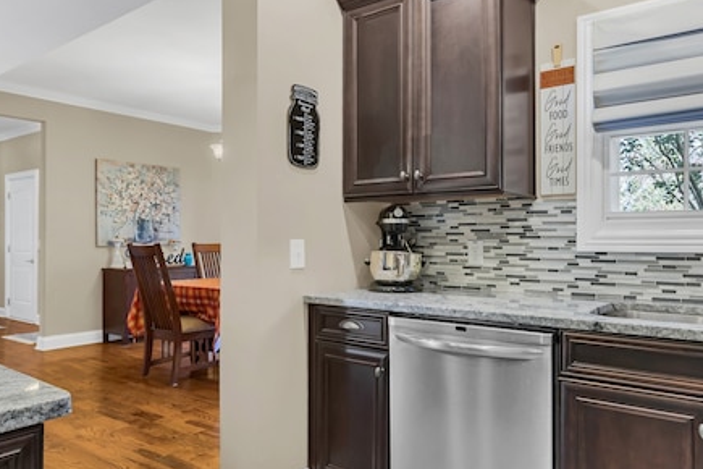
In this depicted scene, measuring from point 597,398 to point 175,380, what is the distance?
11.0 feet

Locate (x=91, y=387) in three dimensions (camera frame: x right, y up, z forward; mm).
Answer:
(-1923, -1132, 4228)

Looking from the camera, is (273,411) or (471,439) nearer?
(471,439)

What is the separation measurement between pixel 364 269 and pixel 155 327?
241cm

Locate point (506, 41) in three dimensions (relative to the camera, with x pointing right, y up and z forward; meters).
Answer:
(0.64, 0.79, 2.16)

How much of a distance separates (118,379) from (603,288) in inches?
148

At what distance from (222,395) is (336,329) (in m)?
0.54

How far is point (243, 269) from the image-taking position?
7.30 feet

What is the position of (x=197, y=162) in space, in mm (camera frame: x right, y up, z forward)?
(-1959, 932, 7142)

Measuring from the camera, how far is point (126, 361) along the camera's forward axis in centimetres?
509

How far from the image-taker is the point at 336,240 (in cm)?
258

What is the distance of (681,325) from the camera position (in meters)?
1.54

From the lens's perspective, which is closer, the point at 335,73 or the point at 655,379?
the point at 655,379

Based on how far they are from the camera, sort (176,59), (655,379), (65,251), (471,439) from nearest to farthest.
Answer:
(655,379) < (471,439) < (176,59) < (65,251)

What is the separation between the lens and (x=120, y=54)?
4.49 m

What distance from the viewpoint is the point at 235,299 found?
2.26 metres

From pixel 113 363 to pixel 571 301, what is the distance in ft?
13.8

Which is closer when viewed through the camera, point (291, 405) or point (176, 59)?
point (291, 405)

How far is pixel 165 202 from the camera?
6.70m

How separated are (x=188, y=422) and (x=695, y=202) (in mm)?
2984

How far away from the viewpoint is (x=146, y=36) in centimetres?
409

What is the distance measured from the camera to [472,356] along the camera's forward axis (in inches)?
75.2

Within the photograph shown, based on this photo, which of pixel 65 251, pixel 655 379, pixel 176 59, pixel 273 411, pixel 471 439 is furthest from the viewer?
pixel 65 251
